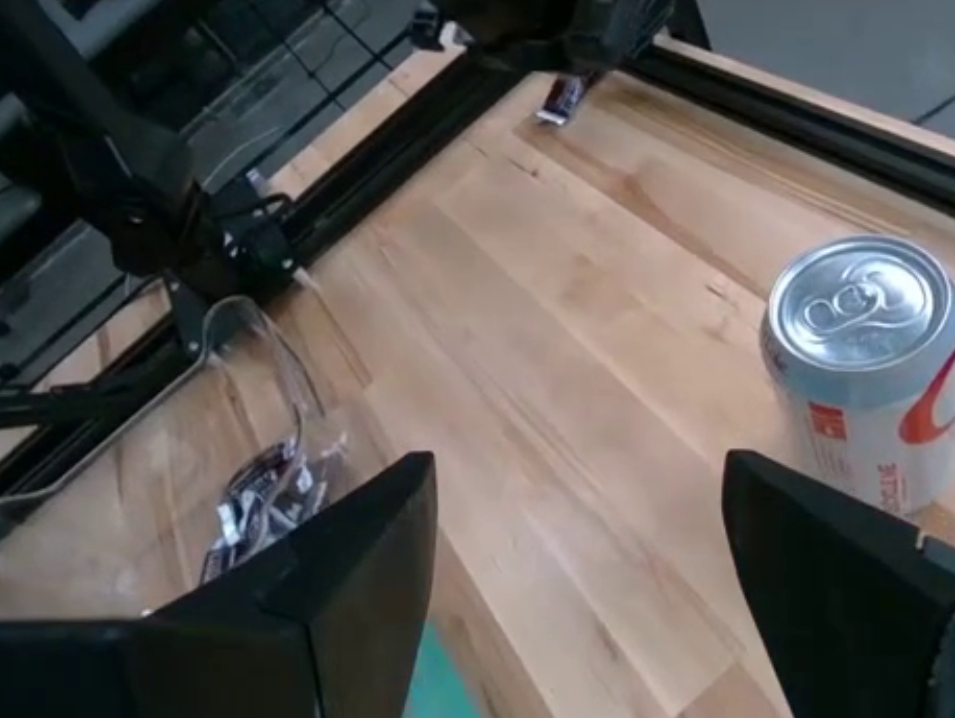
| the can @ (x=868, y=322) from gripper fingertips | 14.6cm |
